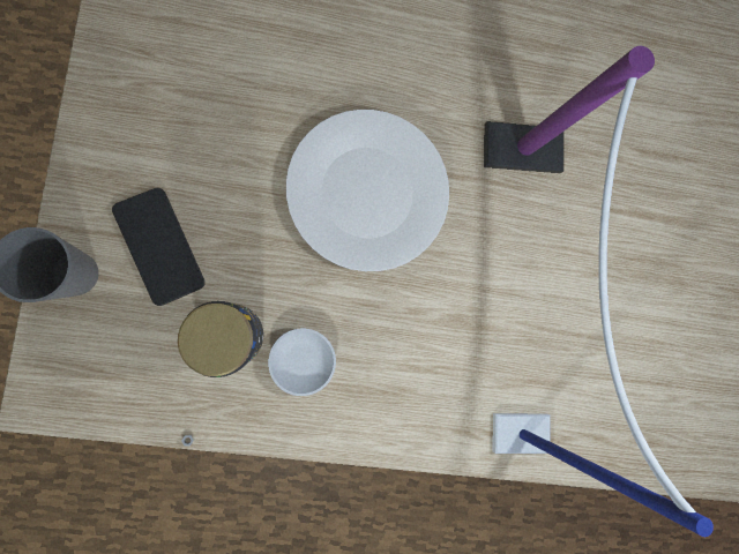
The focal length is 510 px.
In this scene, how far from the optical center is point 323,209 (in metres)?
0.702

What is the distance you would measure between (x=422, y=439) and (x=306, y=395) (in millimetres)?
172

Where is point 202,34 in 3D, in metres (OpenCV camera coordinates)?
(-0.228, -0.332, 0.702)

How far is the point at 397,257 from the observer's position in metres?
0.696

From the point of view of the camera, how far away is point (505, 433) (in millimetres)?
701

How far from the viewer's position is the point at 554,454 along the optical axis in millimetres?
606

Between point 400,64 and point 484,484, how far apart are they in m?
1.232

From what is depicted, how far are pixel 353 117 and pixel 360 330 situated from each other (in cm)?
29.2

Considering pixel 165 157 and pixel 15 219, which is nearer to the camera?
pixel 165 157

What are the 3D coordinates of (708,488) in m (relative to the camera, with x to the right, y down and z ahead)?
(0.496, 0.310, 0.753)

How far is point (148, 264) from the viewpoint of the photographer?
0.661 metres

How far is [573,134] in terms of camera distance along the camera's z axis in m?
0.768

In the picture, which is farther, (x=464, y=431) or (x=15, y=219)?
(x=15, y=219)

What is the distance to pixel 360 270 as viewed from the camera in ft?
2.246

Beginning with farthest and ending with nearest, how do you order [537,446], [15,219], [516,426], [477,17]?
[15,219], [477,17], [516,426], [537,446]

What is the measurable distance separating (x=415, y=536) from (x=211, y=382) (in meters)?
1.059

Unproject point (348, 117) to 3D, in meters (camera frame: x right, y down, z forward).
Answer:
(-0.029, -0.218, 0.701)

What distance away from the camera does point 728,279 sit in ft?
2.574

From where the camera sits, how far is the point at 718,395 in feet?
2.516

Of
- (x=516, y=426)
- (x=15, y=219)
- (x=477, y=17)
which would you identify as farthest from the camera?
(x=15, y=219)

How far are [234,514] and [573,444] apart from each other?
1.030m

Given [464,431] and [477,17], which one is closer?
[464,431]

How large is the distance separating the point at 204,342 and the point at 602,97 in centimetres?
49.1
